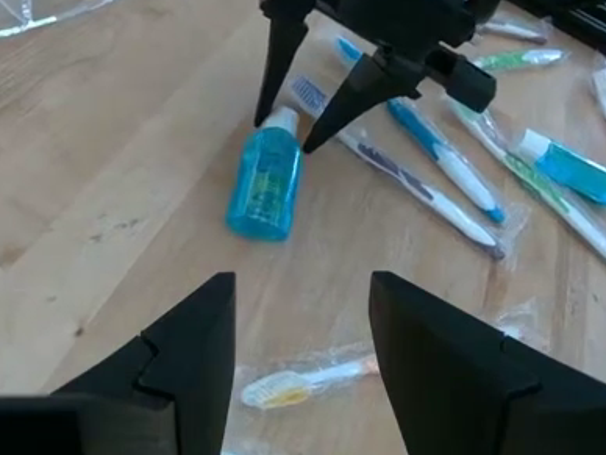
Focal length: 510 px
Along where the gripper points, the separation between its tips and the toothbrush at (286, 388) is 9.5 cm.
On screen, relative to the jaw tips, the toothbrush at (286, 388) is lower.
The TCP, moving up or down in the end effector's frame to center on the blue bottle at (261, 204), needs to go 3.9 cm down.
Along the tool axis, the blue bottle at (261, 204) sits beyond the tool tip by 15.8 cm.
